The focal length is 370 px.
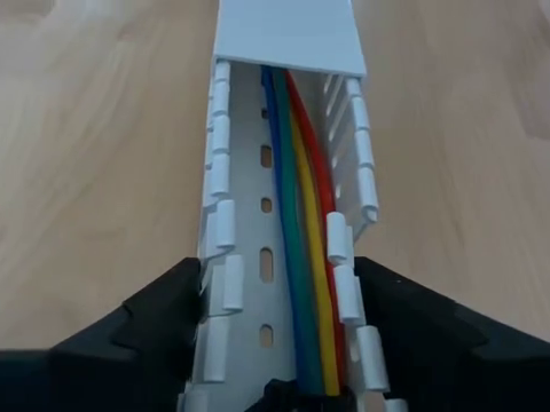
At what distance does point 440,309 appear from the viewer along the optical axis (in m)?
0.075

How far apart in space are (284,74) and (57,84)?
0.351ft

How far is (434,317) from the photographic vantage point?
0.071 metres

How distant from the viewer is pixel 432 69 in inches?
8.32

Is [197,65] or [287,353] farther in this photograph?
[197,65]

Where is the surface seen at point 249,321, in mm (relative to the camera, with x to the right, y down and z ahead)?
(-8, 37, 118)

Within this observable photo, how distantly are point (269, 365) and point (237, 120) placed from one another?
0.095 metres

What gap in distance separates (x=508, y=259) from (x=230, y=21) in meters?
0.139

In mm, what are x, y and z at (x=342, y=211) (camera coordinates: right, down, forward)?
(21, 2, 121)

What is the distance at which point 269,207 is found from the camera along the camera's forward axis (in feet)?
0.468

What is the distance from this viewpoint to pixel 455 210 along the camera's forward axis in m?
0.161

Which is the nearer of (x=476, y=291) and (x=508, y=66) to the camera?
(x=476, y=291)

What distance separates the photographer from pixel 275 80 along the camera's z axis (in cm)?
15.3

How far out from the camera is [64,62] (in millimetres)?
175

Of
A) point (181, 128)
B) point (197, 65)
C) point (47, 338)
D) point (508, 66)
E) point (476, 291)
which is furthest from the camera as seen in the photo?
point (508, 66)

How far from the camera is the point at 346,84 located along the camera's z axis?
0.130m

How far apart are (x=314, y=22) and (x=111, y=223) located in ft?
0.353
